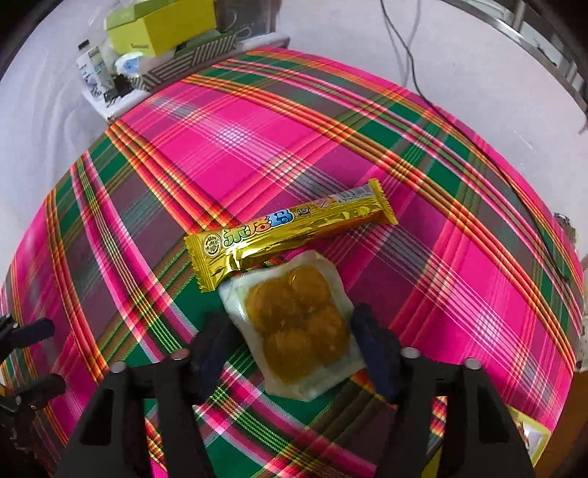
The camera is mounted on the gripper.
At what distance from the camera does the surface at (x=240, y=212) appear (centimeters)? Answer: 14.9 centimeters, roughly.
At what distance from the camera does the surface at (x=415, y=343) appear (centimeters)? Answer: 11.5 centimeters, roughly.
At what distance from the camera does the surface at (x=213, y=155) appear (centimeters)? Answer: 17.3 centimeters, roughly.
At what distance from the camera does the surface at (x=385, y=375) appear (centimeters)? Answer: 6.9 centimeters, roughly.
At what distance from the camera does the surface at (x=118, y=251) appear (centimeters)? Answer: 13.7 centimeters, roughly.
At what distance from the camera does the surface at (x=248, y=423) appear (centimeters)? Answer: 9.7 centimeters, roughly.
